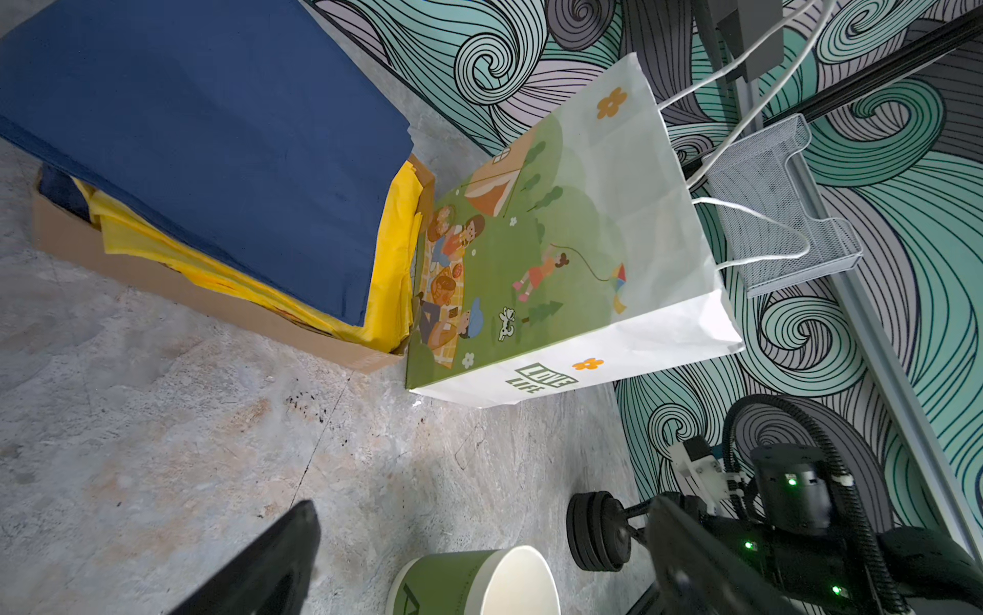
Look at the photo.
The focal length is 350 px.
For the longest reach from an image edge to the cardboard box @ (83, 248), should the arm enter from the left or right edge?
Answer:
right
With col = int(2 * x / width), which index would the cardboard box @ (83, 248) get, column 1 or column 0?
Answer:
column 0
